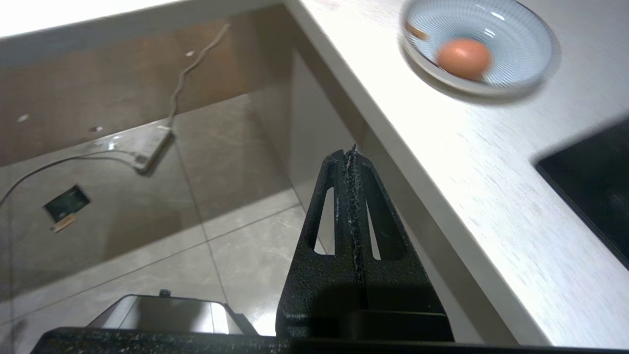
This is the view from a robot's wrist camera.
**For the log: distance between the spot at pixel 210,168 and the spot at pixel 200,234 in cm? Leave out the unit.**
26.3

**Along the viewing direction, how far away is the spot at pixel 210,168 in cm? Leave out the unit.**
119.4

**Is the spot at pixel 63,247 nearer than 70 centimeters to the camera or not? Yes or no?**
No

**Work out which of the spot at pixel 193,151 and the spot at pixel 200,234 is closer to the camera.**
spot at pixel 200,234

**The spot at pixel 538,143: less than 20 centimeters from camera? Yes or no?**
No

